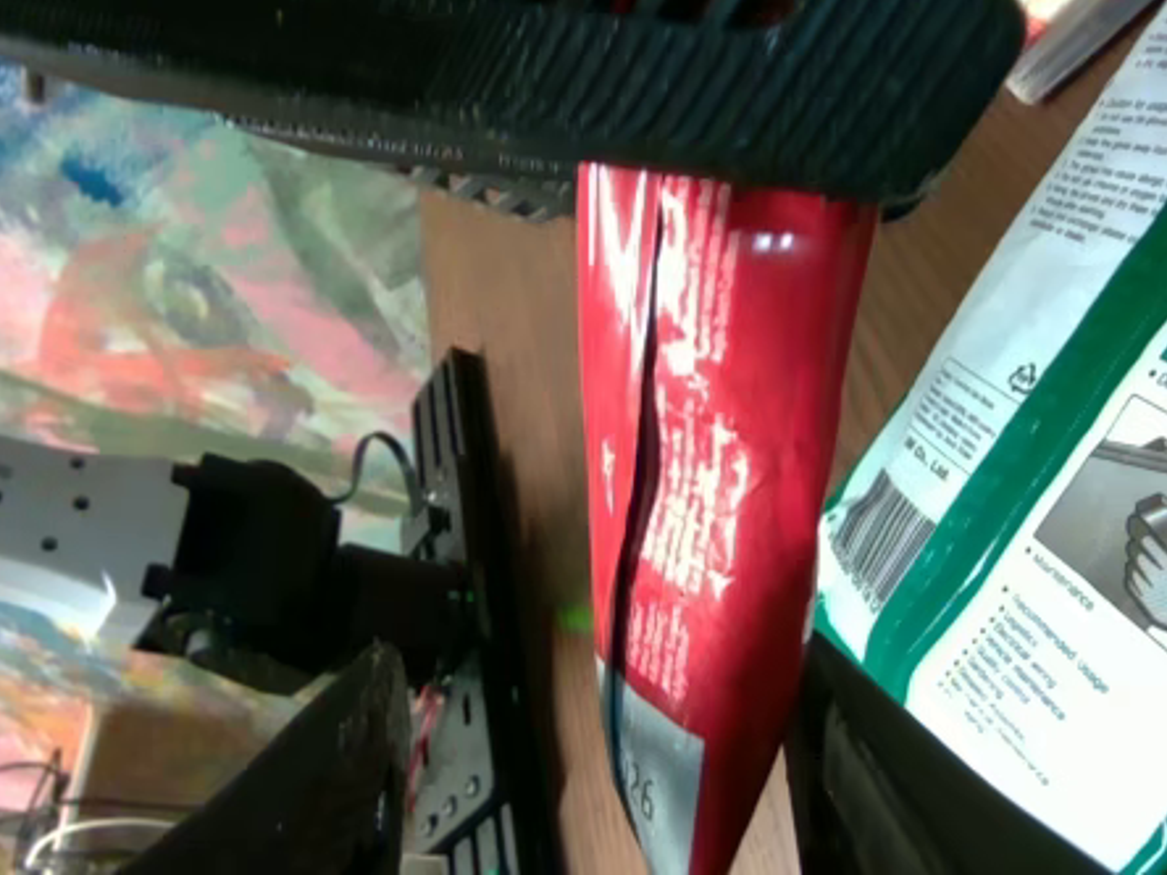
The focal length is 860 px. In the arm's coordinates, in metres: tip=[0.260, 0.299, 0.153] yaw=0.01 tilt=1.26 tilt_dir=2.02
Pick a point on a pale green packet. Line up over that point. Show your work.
Pale green packet: pixel (1157, 455)
Where the gripper would land: (1126, 821)
Gap right in the image: about 0.031 m
Gap up in the image: about 0.063 m
Image right, in the arm's axes = (cos(yaw), sin(yaw)) = (cos(0.01), sin(0.01)) = (1.000, 0.010)
Image up, in the arm's axes = (-sin(yaw), cos(yaw)) = (-0.010, 1.000)
Move = gap right * image right + gap up * image up = 0.031 * (1.000, 0.010) + 0.063 * (-0.010, 1.000) = (0.030, 0.063) m
Target = tip + move = (0.260, 0.299) + (0.030, 0.063) = (0.290, 0.362) m
Length of the move = sqrt(0.030^2 + 0.063^2) = 0.070 m
Lined up before the move (within 0.02 m)? 0.070 >= 0.02, so no
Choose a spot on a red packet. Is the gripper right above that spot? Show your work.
Red packet: pixel (721, 269)
Where the gripper would land: (1126, 821)
Gap right in the image: about 0.046 m (as if seen from straight overhead; perspective puts the point's pixel left of the landing spot)
Gap up in the image: about 0.021 m
Image right, in the arm's axes = (cos(yaw), sin(yaw)) = (cos(0.01), sin(0.01)) = (1.000, 0.010)
Image up, in the arm's axes = (-sin(yaw), cos(yaw)) = (-0.010, 1.000)
Move = gap right * image right + gap up * image up = 0.046 * (1.000, 0.010) + 0.021 * (-0.010, 1.000) = (0.046, 0.021) m
Target = tip + move = (0.260, 0.299) + (0.046, 0.021) = (0.306, 0.320) m
Length of the move = sqrt(0.046^2 + 0.021^2) = 0.051 m
Lined up (within 0.02 m)? 0.051 >= 0.02, so no
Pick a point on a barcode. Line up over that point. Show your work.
Barcode: pixel (884, 532)
Where the gripper would land: (1126, 821)
Gap right in the image: about -0.042 m
Gap up in the image: about 0.078 m
Image right, in the arm's axes = (cos(yaw), sin(yaw)) = (cos(0.01), sin(0.01)) = (1.000, 0.010)
Image up, in the arm's axes = (-sin(yaw), cos(yaw)) = (-0.010, 1.000)
Move = gap right * image right + gap up * image up = -0.042 * (1.000, 0.010) + 0.078 * (-0.010, 1.000) = (-0.043, 0.078) m
Target = tip + move = (0.260, 0.299) + (-0.043, 0.078) = (0.217, 0.377) m
Length of the move = sqrt((-0.043)^2 + 0.078^2) = 0.089 m
Lined up before the move (within 0.02 m)? 0.089 >= 0.02, so no
